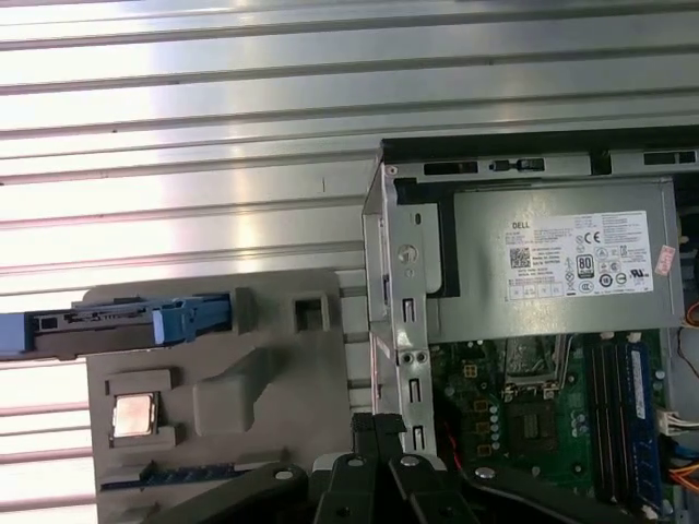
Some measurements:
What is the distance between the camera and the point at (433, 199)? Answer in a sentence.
The distance between the lens and the point at (433, 199) is 8.4 inches.
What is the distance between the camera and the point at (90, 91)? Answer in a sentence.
The distance between the lens and the point at (90, 91) is 15.0 inches.
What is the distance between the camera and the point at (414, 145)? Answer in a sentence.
The distance between the lens and the point at (414, 145) is 8.2 inches.
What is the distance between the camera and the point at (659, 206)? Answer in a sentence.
The distance between the lens and the point at (659, 206) is 8.8 inches.
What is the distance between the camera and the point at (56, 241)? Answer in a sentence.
The distance between the lens and the point at (56, 241) is 14.8 inches.
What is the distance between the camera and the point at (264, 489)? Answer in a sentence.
The distance between the lens and the point at (264, 489) is 4.0 inches.
